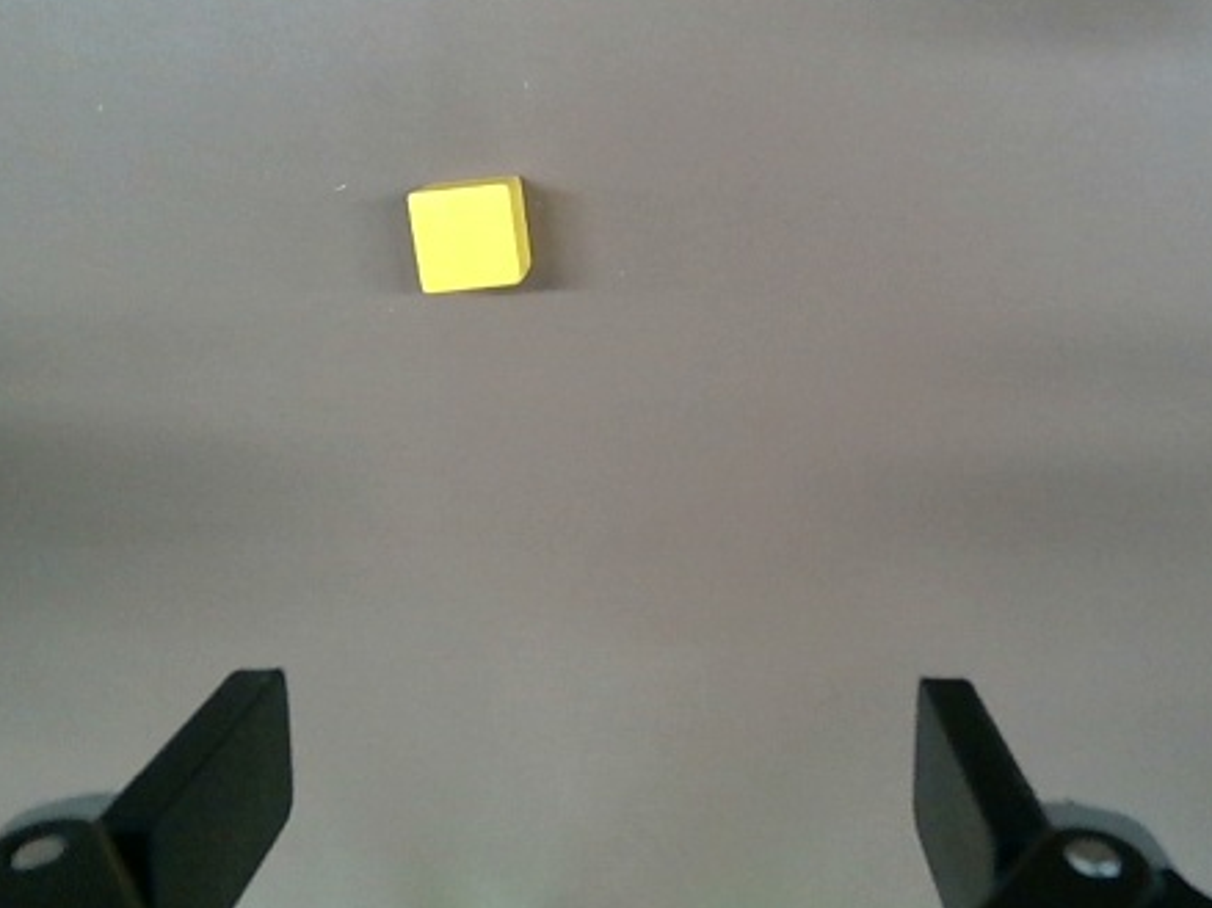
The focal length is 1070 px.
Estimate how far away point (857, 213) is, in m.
0.556
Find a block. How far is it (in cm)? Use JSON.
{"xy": [470, 227], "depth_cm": 51.2}
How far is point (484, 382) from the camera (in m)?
0.581
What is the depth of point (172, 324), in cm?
57.6
